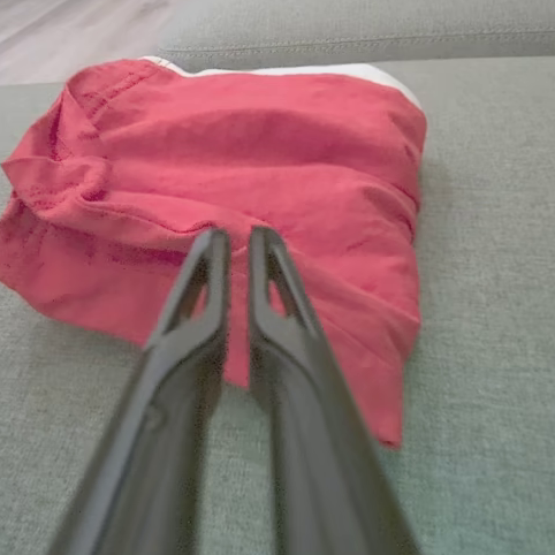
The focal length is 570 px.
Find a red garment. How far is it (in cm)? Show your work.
Location: (162, 157)
Edges: (29, 130), (417, 276)
Apparent size = √((417 − 29)² + (276 − 130)²) = 415 px
Actual size ≈ 16.1 cm
Distance = focal length × actual size / apparent size = 570 × 16.1 / 415 = 22.1 cm
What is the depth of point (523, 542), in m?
0.147
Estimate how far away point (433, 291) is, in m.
0.214
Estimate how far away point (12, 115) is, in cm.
41.3
